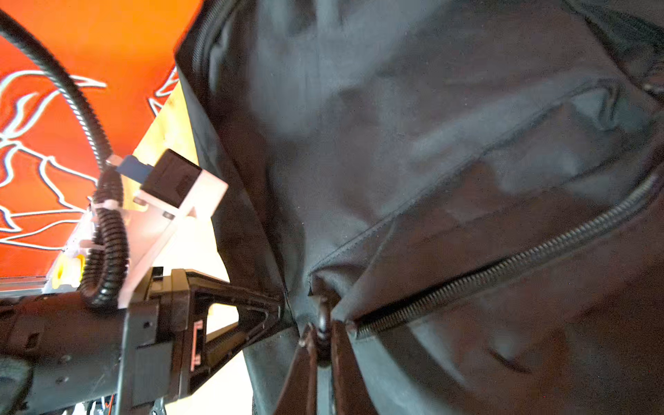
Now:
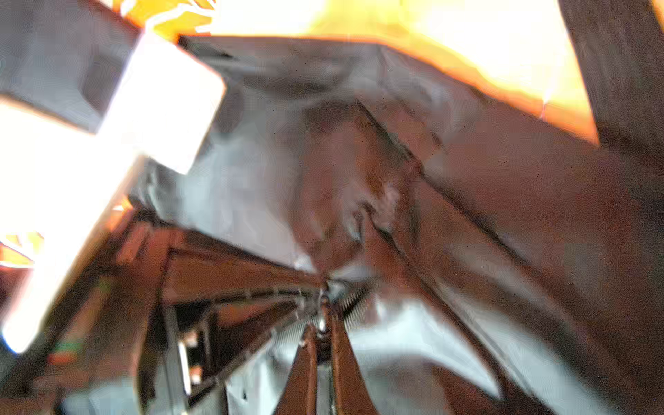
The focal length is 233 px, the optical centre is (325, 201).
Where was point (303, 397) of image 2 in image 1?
on the gripper
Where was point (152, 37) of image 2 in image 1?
moved
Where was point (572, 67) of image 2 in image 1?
out of view
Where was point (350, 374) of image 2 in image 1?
on the gripper
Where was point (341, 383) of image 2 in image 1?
on the gripper
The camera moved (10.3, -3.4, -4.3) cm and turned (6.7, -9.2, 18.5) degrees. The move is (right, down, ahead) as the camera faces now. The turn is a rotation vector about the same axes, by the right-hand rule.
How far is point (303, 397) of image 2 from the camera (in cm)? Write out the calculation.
In image 1: it moves with the camera, so can't triangulate
Depth by eye ≈ 5.9 cm
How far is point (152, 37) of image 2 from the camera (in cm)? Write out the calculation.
In image 1: it moved, so can't triangulate
Depth by eye ≈ 6.0 cm
